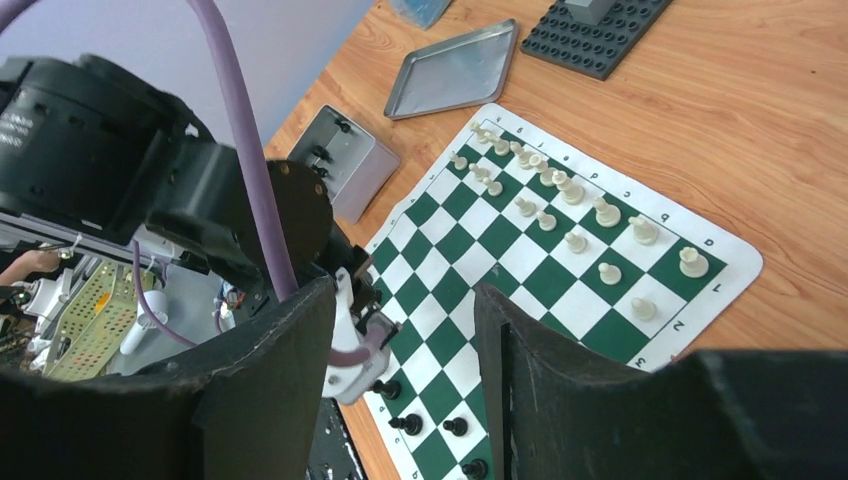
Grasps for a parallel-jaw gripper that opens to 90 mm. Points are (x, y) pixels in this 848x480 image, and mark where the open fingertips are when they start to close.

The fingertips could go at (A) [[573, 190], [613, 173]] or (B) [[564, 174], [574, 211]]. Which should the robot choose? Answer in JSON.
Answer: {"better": "B", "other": "finger_hits_object"}

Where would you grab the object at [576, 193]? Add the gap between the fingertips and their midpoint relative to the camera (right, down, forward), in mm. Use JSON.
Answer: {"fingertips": [[558, 204], [586, 179]], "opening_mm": 32, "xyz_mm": [137, -41, 385]}

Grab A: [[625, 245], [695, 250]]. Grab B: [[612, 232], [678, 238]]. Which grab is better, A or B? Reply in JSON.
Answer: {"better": "B", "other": "slips"}

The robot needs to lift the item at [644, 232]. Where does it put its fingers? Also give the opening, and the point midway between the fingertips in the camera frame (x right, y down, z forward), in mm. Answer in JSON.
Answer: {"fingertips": [[637, 251], [649, 216]], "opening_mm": 31, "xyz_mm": [177, -3, 337]}

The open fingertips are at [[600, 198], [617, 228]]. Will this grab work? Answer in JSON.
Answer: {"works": true}

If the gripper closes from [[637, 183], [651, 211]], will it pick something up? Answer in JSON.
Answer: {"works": false, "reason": "misses"}

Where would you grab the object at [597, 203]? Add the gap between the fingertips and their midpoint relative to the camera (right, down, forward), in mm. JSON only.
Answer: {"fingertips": [[600, 228], [616, 198]], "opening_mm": 30, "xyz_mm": [159, -20, 361]}

